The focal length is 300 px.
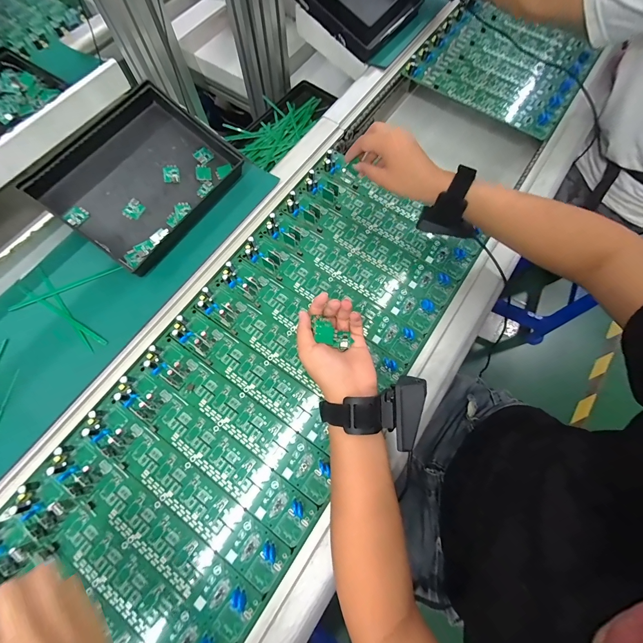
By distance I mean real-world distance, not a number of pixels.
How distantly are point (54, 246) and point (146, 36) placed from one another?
12.26 inches

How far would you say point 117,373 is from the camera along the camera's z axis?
0.372 meters

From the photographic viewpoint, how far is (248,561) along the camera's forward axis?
0.317 m

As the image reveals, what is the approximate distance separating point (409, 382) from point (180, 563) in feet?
1.006

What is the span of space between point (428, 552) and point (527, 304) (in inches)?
43.31

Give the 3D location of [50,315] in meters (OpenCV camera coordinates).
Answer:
(-0.355, -0.007, 0.391)

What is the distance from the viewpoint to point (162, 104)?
445 millimetres

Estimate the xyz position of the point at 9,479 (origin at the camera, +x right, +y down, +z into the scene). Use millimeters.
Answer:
(-346, 175, 332)

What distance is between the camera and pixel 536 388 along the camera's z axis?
45.28 inches

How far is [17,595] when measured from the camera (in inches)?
8.69

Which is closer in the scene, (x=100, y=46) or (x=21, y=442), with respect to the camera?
(x=21, y=442)

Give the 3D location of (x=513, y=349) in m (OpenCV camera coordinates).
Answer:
(0.745, 0.108, 1.160)

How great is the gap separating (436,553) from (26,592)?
1.433 feet

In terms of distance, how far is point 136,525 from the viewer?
12.90 inches

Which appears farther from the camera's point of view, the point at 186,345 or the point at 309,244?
the point at 309,244

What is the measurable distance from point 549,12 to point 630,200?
1.298 ft

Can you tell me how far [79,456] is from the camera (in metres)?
0.348

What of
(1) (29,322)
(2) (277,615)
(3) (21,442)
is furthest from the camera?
(1) (29,322)

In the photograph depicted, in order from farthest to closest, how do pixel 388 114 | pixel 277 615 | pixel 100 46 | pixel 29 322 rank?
pixel 388 114
pixel 100 46
pixel 29 322
pixel 277 615

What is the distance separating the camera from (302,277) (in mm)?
422

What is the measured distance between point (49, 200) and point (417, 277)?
19.39 inches

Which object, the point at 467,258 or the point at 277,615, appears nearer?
the point at 277,615

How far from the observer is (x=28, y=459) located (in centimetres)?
33.9
